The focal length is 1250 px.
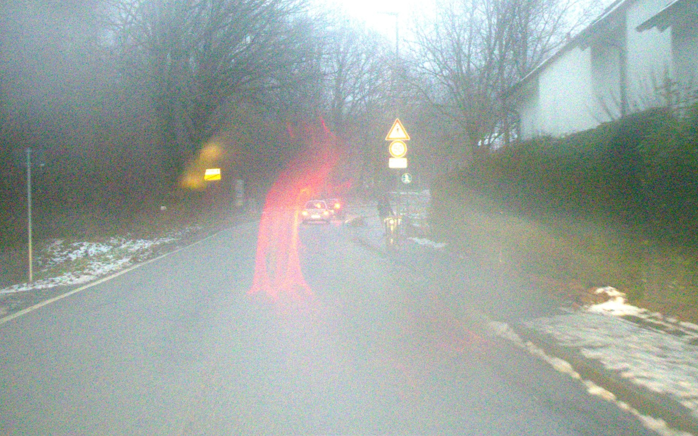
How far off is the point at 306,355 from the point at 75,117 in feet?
90.2

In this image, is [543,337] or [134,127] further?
[134,127]

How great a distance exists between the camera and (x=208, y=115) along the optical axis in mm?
64993

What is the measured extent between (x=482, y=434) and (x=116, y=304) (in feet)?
35.7

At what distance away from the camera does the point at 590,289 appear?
17.2m

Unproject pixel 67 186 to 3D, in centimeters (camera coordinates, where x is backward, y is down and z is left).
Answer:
(-3854, -96, 866)

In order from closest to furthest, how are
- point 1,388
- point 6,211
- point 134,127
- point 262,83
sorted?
point 1,388
point 6,211
point 134,127
point 262,83

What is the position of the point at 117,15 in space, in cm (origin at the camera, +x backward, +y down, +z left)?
(-5116, -821, 947)

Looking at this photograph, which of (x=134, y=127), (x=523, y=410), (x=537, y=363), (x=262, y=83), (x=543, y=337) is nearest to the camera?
(x=523, y=410)

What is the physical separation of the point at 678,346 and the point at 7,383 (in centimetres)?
605

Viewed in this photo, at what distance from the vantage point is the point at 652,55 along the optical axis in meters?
27.0

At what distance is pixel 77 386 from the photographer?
10318mm

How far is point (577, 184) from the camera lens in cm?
1726

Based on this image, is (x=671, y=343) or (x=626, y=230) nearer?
(x=671, y=343)

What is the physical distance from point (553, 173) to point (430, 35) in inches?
967

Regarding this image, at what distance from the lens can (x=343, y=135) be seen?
4297cm

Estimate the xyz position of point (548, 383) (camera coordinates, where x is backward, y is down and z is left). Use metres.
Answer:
(-10.64, 1.39, -1.69)

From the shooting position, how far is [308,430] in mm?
8358

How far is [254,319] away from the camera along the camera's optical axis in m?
16.2

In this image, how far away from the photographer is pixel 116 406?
9.40m

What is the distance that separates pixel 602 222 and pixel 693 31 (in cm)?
879

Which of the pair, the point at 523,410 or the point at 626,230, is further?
the point at 626,230

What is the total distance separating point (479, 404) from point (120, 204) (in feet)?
116
